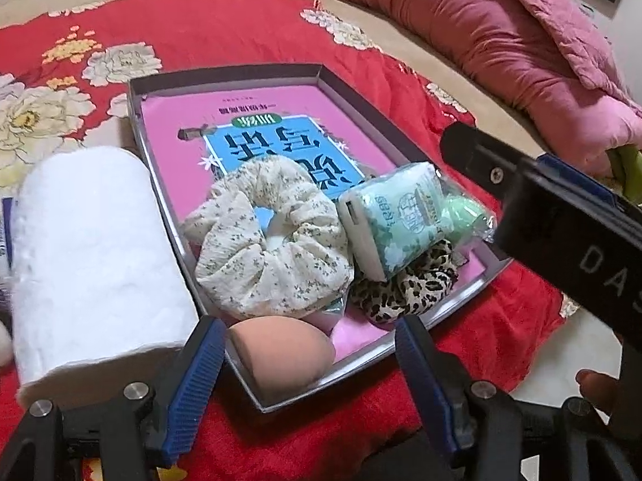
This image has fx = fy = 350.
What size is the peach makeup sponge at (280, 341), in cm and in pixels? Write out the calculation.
Actual size ≈ 3.7 cm
Opposite edges: (265, 316), (307, 385)
Size in the image = √((307 - 265)² + (385 - 316)²) = 81 px
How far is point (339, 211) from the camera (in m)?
0.198
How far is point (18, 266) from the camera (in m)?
0.108
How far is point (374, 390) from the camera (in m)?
0.177
